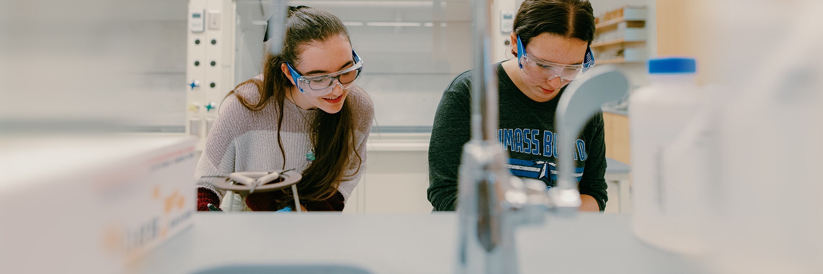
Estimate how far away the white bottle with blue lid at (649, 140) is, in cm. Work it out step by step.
Endpoints: (667, 57), (661, 247)
Physical size ≈ 22.4 cm
Size in the image = √((667 - 661)² + (247 - 57)²) = 190 px
Focal length ≈ 450 px
Distance = focal length × physical size / size in the image = 450 × 22.4 / 190 = 53.1 cm
